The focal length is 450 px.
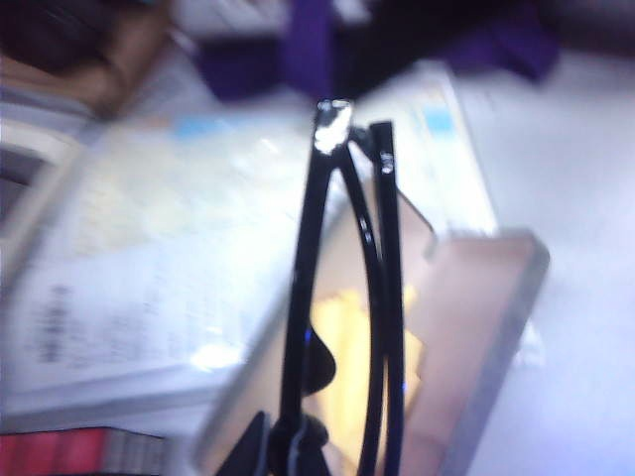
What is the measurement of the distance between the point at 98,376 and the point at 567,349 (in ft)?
0.83

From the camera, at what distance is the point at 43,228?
0.30 m

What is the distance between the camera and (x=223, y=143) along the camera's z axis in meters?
0.32

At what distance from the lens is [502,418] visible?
22.4cm

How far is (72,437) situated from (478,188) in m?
0.25

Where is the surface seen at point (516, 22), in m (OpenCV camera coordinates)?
(0.132, -0.151, 0.314)

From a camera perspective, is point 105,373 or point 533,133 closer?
point 105,373

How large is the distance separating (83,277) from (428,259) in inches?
8.27

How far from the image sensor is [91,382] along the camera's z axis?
25.3 centimetres

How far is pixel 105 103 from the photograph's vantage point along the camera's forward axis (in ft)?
1.16

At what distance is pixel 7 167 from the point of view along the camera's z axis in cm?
29.7

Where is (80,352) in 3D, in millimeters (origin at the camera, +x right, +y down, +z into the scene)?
(-141, 65, 260)

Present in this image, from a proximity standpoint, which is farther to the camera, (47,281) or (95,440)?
(47,281)

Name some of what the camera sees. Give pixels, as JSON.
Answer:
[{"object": "open glasses case", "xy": [466, 328]}, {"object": "temples", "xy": [386, 298]}, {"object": "yellow cloth", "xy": [342, 381]}]

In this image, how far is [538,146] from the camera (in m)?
0.30

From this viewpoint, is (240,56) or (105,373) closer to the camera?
(105,373)

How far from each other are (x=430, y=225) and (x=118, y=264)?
193 mm

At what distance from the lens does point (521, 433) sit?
219mm
